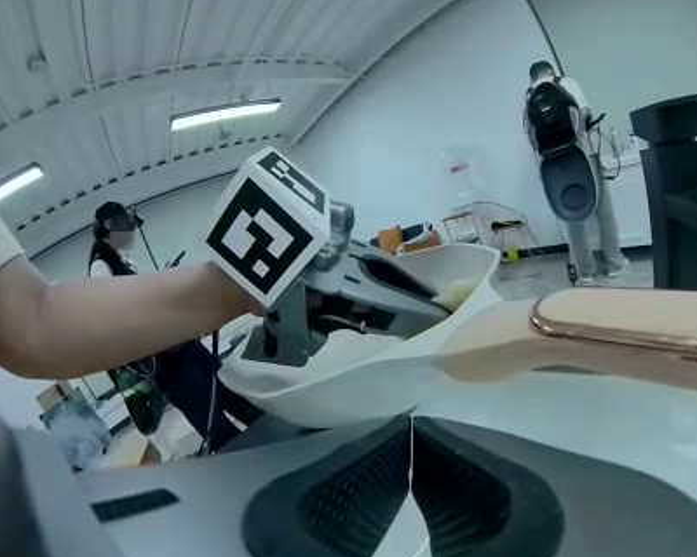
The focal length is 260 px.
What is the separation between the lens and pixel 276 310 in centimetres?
18.1

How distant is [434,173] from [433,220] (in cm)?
57.5

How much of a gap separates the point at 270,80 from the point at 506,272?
3.152 m

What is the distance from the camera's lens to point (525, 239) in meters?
2.253

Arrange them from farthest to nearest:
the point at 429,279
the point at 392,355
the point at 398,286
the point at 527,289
the point at 527,289
the point at 429,279
the point at 398,286
the point at 392,355

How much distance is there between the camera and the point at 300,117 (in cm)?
408.9

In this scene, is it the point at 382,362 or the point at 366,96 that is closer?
the point at 382,362

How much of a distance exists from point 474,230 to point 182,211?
4171mm

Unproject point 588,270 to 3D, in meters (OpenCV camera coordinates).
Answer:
(1.657, -0.076, 1.359)

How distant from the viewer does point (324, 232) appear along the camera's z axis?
152 mm

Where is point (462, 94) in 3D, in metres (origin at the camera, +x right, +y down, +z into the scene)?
(1.047, -1.885, 2.181)

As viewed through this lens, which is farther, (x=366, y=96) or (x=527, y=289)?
(x=366, y=96)

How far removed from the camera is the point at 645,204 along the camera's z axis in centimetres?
103.0

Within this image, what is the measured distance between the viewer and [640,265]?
115.2 centimetres

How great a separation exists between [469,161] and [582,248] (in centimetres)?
152.6

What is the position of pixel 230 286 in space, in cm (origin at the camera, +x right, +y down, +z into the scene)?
(-10.2, 0.6, 22.9)

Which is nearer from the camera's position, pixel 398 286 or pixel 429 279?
pixel 398 286

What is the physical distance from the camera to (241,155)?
427.5 cm

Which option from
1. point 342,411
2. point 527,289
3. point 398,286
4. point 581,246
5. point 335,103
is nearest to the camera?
point 342,411

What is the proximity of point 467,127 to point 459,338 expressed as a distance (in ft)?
9.527

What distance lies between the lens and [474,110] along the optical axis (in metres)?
2.158

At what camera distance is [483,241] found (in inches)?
91.10

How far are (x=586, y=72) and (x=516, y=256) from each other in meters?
1.902
